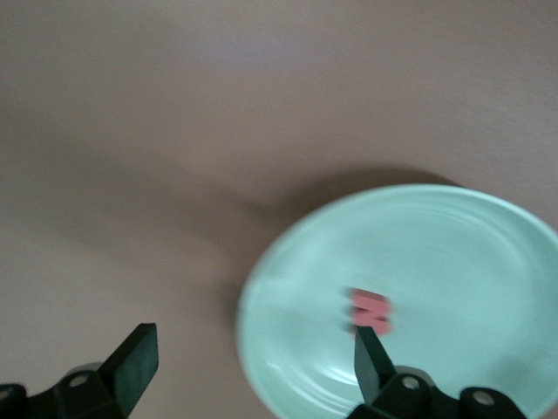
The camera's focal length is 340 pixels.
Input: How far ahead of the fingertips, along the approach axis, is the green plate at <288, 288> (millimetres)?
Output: approximately 48 mm
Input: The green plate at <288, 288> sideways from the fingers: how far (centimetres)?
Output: right: 1.6 cm
